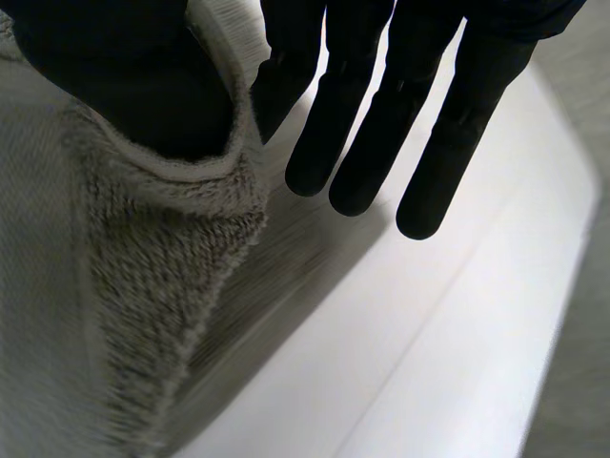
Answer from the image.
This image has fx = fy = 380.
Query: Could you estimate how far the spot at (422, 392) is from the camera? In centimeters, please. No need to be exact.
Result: 29
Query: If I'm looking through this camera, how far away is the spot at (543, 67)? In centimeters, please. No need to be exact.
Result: 55
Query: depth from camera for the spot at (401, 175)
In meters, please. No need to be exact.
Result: 0.30
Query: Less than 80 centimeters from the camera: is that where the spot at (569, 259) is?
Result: yes
